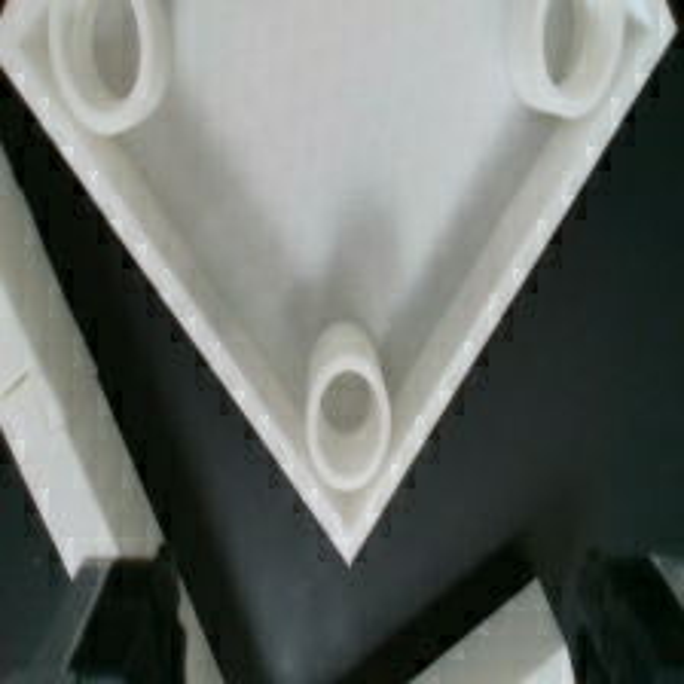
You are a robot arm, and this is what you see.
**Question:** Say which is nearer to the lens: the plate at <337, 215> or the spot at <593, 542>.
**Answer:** The plate at <337, 215>.

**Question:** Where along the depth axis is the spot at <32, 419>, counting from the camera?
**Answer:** Roughly 18.4 centimeters.

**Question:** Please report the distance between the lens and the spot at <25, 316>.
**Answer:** Roughly 18.0 centimeters.

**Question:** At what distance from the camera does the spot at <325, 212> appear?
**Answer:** Roughly 19.7 centimeters.

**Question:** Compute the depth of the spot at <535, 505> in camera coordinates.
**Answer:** Roughly 23.1 centimeters.

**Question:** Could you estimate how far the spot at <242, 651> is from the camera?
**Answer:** Roughly 23.0 centimeters.

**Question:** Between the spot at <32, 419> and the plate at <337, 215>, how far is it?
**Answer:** Roughly 12.5 centimeters.

